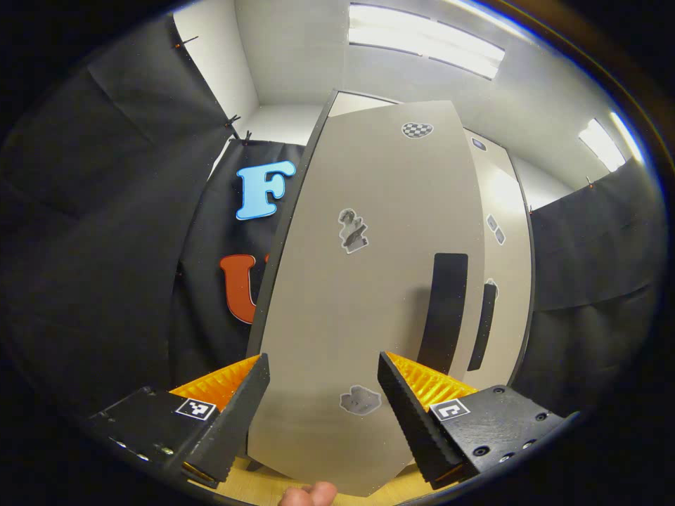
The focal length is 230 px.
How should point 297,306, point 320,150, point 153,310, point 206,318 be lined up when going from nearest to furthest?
point 297,306, point 320,150, point 153,310, point 206,318

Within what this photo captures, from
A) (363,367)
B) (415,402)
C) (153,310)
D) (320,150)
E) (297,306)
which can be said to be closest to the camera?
(415,402)

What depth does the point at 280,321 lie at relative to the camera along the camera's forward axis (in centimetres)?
26.5

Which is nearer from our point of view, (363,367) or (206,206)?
(363,367)

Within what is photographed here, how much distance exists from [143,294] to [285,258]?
592 millimetres

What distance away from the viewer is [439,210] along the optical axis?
0.232 metres

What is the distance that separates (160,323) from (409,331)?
789 mm

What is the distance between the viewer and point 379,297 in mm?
235

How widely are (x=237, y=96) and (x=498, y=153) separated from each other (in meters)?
1.841

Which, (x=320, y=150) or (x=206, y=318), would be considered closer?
(x=320, y=150)

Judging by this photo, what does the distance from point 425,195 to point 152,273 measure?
0.774m

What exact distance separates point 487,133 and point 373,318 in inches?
95.68

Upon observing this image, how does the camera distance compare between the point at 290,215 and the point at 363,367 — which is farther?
the point at 290,215

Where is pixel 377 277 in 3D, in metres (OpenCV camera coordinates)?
(0.044, 0.031, 0.243)

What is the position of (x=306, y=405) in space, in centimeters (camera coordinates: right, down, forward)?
(-3.5, 21.3, 21.5)

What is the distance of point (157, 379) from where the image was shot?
480mm

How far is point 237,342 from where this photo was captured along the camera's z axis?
75.2 centimetres

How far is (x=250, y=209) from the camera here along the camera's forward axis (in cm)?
84.9

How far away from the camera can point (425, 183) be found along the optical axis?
0.814 ft

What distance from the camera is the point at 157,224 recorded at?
556 millimetres

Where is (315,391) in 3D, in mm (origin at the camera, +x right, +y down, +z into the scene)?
(-24, 188, 219)

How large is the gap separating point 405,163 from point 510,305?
30.9 cm

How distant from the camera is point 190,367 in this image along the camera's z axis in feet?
2.118
